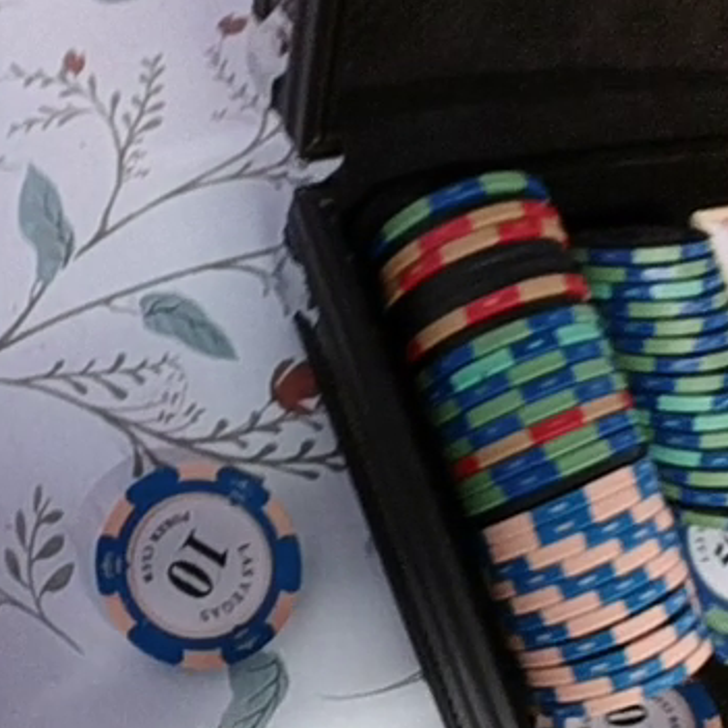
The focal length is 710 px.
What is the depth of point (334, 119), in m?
0.114
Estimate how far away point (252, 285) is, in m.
0.150
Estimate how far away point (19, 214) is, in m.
0.136
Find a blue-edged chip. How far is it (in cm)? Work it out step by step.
Location: (196, 546)
Edges: (127, 493), (272, 638)
Span in pixels = sqrt((272 - 127)^2 + (638 - 493)^2) = 205 px
True span: about 3.9 cm
Depth = focal length * true span / span in pixels = 710 * 3.9 / 205 = 13.5 cm
